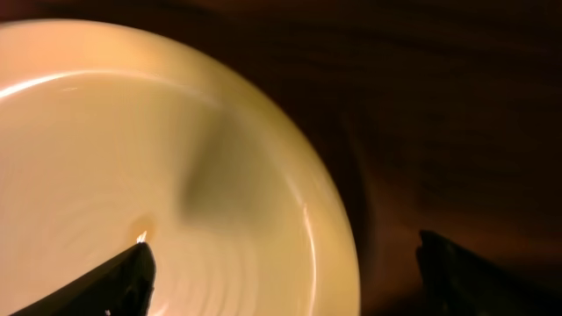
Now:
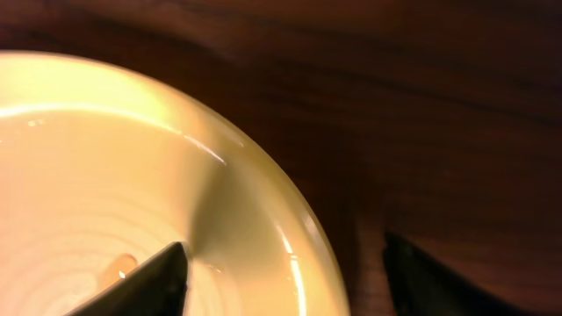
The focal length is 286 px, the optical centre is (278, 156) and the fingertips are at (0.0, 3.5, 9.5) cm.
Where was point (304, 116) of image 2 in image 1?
[307, 73]
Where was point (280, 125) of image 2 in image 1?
[285, 82]
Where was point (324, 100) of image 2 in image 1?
[326, 57]
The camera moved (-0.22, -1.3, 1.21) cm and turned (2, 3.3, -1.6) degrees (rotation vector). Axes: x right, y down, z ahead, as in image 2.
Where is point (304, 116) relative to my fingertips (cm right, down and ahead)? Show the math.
Same point in image 1: (307, 73)
Lens distortion: small
With the camera's turn undone = (307, 73) rotated by (-2, -3.3, 1.6) degrees = (292, 85)
Parallax in y = 85 - 116 = -31 px
Pixels from centre = 85 - 156 = -71 px
Depth = (focal length * move down - pixels from centre * move ahead) / parallax = (286 * (-1.3) - (-71) * 1.21) / (-31) = (-371.8 - (-85.91)) / (-31) = -285.89 / (-31) = 9.2 cm
Right of the camera = (x - centre x) * depth / focal length = (304 - 278) * 9.2 / 286 = 0.8 cm
Down from the camera = (y - centre y) * depth / focal length = (116 - 156) * 9.2 / 286 = -1.3 cm
From the fingertips = (right, down, depth) - fingertips = (0.8, -1.3, 9.2) - (0.0, 3.5, 9.5) = (0.8, -4.8, -0.3) cm
Would closing now pinch that exact spot? no
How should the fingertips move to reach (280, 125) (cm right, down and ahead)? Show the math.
Same point in image 1: (285, 82)
Lens distortion: small
With the camera's turn undone = (285, 82) rotated by (-2, -3.3, 1.6) degrees = (270, 93)
Parallax in y = 93 - 125 = -32 px
Pixels from centre = 93 - 156 = -63 px
Depth = (focal length * move down - pixels from centre * move ahead) / parallax = (286 * (-1.3) - (-63) * 1.21) / (-32) = (-371.8 - (-76.23)) / (-32) = -295.57 / (-32) = 9.2 cm
Right of the camera = (x - centre x) * depth / focal length = (280 - 278) * 9.2 / 286 = 0.1 cm
Down from the camera = (y - centre y) * depth / focal length = (125 - 156) * 9.2 / 286 = -1.0 cm
From the fingertips = (right, down, depth) - fingertips = (0.1, -1.0, 9.2) - (0.0, 3.5, 9.5) = (0.1, -4.5, -0.3) cm
Would closing now pinch that exact spot? no
